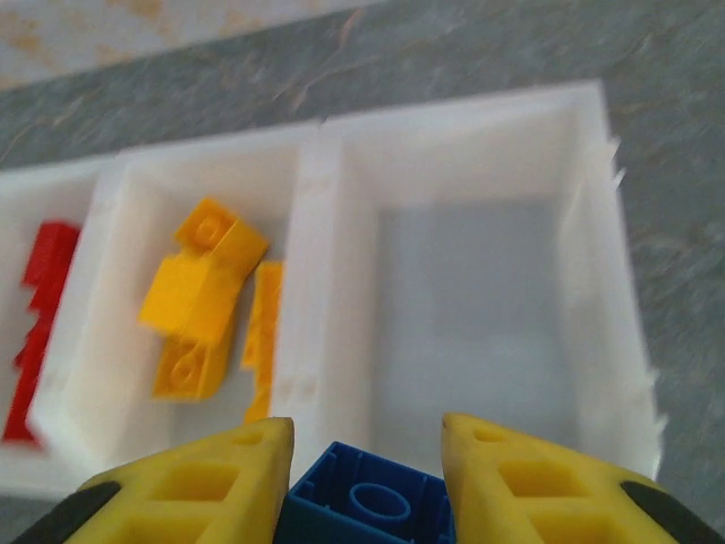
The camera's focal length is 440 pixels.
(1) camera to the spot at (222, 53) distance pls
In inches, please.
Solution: 14.7 in
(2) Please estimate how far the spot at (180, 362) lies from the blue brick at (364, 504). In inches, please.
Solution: 7.0 in
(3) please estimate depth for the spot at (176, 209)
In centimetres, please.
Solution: 26.6 cm
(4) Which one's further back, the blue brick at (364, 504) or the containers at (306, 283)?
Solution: The containers
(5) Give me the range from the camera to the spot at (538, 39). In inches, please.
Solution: 11.4 in
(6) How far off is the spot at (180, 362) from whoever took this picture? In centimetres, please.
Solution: 24.6 cm
